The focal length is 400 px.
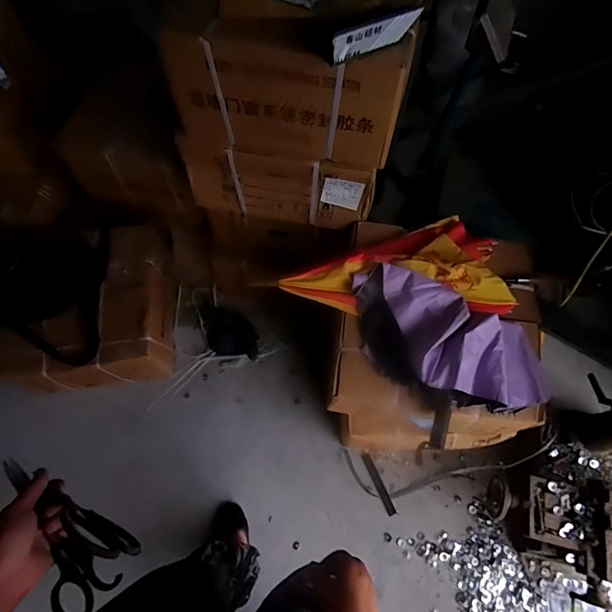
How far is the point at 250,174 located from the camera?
1046 mm

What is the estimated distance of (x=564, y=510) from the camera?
111.5 cm

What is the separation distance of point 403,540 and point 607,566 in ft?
1.714

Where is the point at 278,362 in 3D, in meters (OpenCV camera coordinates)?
(-0.102, 0.208, 1.478)

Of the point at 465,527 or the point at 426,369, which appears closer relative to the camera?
the point at 426,369

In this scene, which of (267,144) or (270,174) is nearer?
(267,144)

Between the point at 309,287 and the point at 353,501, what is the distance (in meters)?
0.748

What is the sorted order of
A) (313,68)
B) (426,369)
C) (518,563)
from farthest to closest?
(518,563), (426,369), (313,68)

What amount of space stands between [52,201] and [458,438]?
5.369ft

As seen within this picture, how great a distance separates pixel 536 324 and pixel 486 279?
17.6 centimetres

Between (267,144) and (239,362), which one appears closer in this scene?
(267,144)

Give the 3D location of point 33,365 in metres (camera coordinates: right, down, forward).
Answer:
(-0.905, 0.197, 1.342)

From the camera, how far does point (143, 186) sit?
148.0 centimetres

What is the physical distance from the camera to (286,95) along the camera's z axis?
2.613 ft

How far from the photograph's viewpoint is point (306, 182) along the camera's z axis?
1031 millimetres

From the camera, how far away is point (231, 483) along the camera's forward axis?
1319 millimetres

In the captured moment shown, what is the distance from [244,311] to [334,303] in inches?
24.35

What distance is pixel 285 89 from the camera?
78.9 cm

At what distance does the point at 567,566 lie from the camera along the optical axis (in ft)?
4.086

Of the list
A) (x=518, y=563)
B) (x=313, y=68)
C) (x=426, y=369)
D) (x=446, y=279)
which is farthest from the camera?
(x=518, y=563)

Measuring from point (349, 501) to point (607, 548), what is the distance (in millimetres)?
686

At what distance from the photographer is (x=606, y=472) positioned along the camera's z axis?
124.6 centimetres

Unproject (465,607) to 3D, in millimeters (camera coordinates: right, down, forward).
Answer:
(471, 888, 1188)
